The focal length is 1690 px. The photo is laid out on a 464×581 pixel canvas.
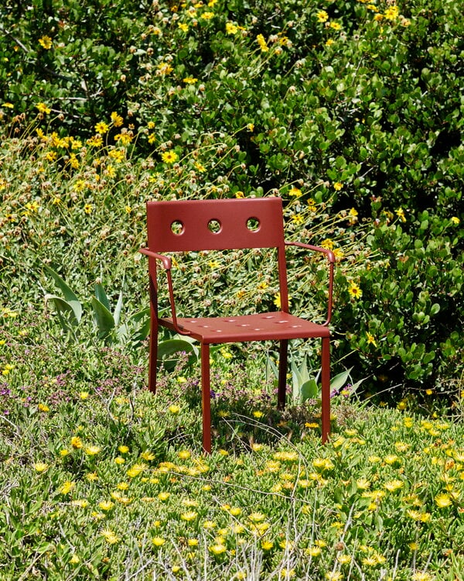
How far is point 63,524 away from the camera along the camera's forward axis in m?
4.95

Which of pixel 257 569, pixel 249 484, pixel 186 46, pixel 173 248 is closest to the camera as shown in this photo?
pixel 257 569

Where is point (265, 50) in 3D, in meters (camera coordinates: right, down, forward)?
(0.23, -1.61, 11.35)

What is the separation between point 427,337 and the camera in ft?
29.4

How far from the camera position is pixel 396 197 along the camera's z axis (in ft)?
32.5

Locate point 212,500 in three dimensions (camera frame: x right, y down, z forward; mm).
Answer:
(-67, 712, 5746)

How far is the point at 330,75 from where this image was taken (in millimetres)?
10281

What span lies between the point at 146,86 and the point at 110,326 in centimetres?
305

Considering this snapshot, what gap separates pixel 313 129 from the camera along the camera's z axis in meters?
9.98

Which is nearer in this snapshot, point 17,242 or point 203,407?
point 203,407

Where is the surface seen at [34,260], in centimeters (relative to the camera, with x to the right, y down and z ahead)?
(-108, -16, 920)

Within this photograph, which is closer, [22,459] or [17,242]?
[22,459]

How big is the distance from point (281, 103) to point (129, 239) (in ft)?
5.29

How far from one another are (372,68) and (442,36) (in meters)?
0.74

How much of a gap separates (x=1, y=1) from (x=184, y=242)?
5436 millimetres

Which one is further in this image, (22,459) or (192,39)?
(192,39)

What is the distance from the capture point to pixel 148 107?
11.1 metres

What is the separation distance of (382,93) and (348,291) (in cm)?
169

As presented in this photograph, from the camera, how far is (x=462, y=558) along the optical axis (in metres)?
4.81

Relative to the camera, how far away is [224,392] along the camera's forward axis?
789 centimetres

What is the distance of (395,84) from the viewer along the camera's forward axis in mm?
10102

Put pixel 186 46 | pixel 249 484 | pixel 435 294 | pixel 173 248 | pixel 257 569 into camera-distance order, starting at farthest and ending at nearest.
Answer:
pixel 186 46, pixel 435 294, pixel 173 248, pixel 249 484, pixel 257 569

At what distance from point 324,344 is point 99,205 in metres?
3.20
